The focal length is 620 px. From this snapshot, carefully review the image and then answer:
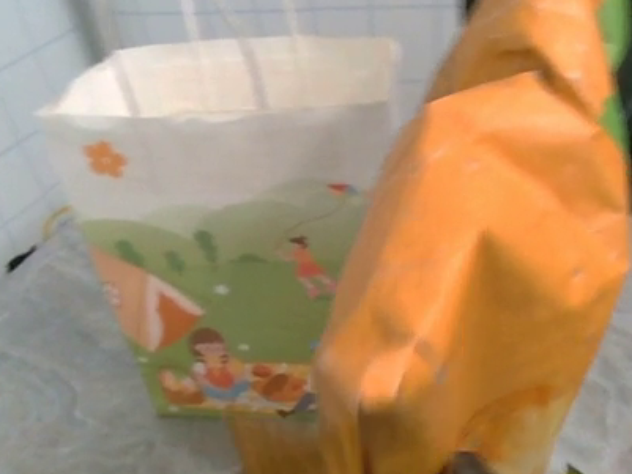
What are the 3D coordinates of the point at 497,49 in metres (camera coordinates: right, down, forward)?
(0.032, -0.033, 0.110)

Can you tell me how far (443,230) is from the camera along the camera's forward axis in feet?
0.266

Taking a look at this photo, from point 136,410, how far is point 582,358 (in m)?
0.495

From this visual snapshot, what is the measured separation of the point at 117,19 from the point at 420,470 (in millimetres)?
869

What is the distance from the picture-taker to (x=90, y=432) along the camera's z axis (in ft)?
1.689

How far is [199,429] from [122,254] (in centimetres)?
17.0

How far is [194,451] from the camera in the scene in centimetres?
48.5

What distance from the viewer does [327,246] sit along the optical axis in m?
0.377

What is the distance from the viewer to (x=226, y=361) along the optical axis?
1.480 feet

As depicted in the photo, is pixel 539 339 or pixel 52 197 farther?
pixel 52 197

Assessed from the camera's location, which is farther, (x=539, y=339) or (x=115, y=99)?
(x=115, y=99)

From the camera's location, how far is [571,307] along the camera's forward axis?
0.087 meters

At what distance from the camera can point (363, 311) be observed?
75 mm

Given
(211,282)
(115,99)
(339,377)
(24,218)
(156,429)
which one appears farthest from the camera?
(24,218)

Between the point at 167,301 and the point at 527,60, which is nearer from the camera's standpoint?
the point at 527,60

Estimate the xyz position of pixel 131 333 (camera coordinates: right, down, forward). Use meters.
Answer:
(-0.135, 0.071, 0.461)

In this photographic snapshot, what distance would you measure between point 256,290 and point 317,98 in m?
0.161

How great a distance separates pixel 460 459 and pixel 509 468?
1.8cm

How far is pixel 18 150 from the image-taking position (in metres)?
0.761

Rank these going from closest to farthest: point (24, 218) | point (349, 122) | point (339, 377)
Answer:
point (339, 377) < point (349, 122) < point (24, 218)

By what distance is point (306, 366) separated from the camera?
1.450ft

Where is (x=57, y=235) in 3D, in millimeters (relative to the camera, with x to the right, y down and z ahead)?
(-316, -1, 780)

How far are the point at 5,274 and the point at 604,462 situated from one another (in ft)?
2.225
